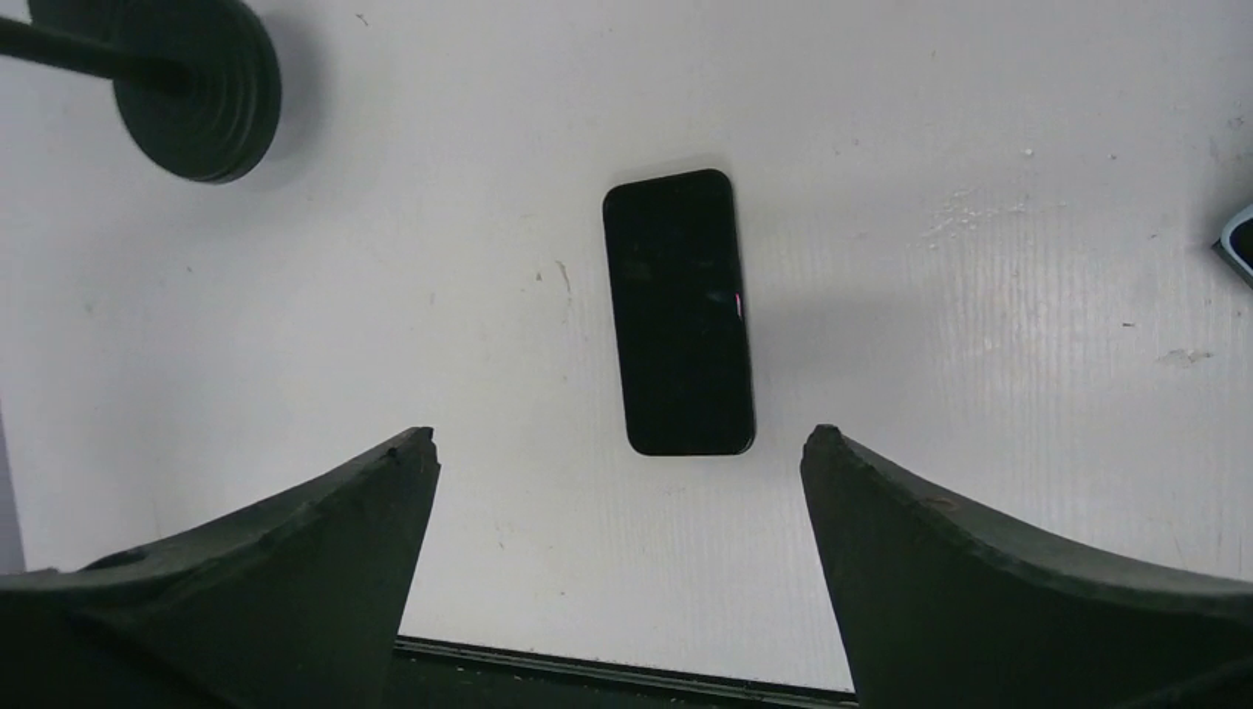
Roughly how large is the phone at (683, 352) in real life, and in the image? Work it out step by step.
Actual size ≈ 14.9 cm
Edges: (665, 177), (694, 453)
Apparent size = √((694 − 665)² + (453 − 177)²) = 278 px
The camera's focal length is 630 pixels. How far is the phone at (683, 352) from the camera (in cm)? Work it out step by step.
Distance = focal length × actual size ÷ apparent size = 630 × 14.9 ÷ 278 = 33.8 cm
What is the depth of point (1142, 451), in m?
0.270
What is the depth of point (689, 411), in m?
0.342
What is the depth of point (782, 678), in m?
0.340
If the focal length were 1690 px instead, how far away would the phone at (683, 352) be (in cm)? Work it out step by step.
Distance = focal length × actual size ÷ apparent size = 1690 × 14.9 ÷ 278 = 90.6 cm
